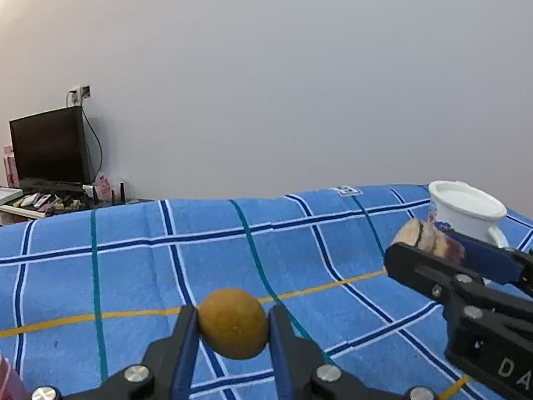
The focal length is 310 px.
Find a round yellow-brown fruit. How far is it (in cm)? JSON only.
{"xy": [233, 331], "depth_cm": 10.7}
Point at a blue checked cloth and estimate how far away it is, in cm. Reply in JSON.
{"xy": [141, 255], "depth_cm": 28.3}
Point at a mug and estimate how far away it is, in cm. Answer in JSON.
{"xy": [465, 207], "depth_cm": 24.4}
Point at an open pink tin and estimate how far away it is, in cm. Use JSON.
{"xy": [4, 390], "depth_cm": 12.7}
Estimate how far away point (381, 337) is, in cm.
21.8
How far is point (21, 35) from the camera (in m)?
1.471
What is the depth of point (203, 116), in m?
1.291
